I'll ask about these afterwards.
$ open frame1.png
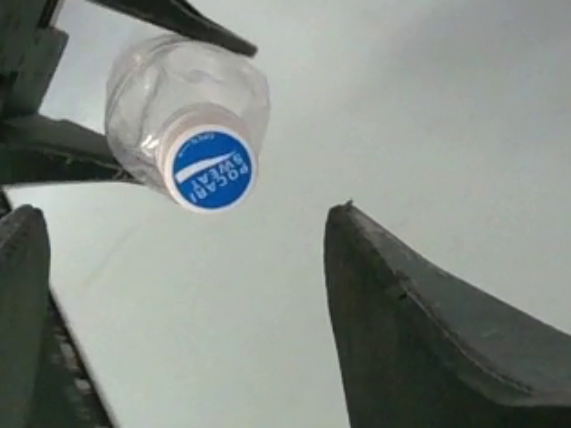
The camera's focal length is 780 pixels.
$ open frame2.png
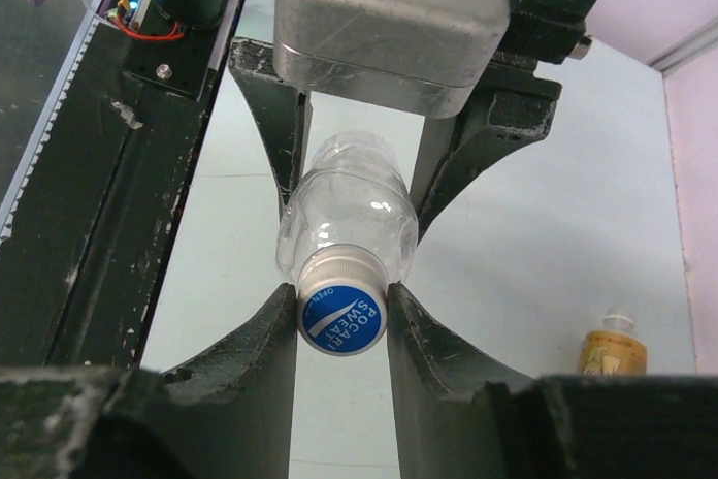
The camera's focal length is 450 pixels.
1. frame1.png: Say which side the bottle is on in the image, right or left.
left
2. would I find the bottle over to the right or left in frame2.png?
right
